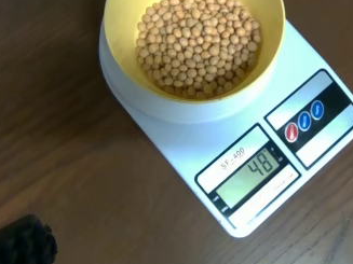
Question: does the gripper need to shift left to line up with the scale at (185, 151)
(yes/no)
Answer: Yes

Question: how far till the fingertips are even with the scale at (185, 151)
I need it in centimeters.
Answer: 16.0 cm

